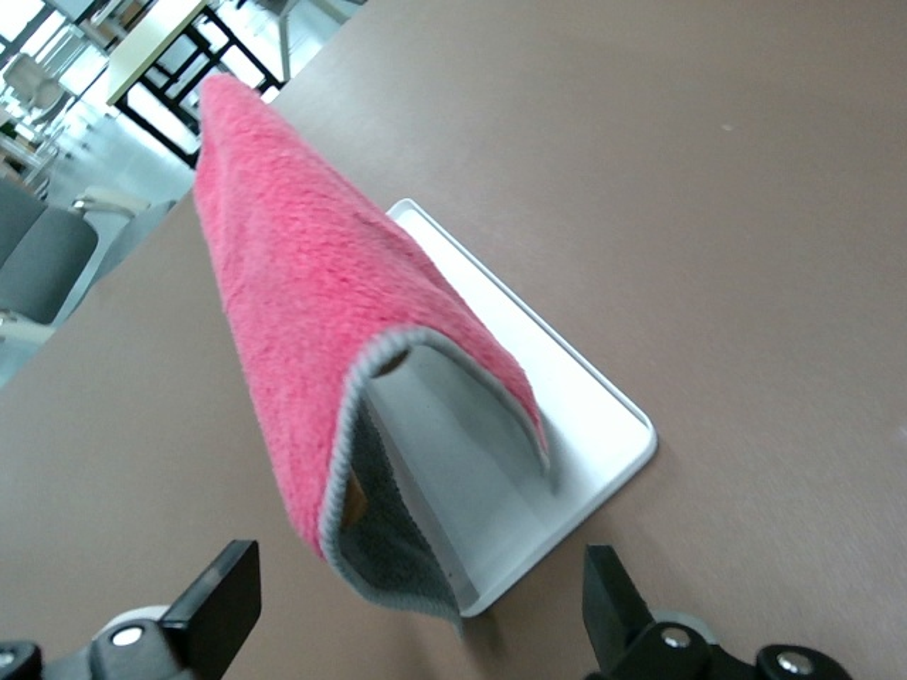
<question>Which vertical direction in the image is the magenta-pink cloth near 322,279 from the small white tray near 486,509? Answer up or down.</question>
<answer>up</answer>
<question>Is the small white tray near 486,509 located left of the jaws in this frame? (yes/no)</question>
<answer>No.</answer>
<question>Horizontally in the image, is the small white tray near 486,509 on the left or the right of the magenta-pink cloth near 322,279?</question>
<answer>right</answer>
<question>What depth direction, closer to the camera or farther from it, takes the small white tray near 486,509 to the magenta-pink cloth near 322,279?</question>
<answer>closer</answer>
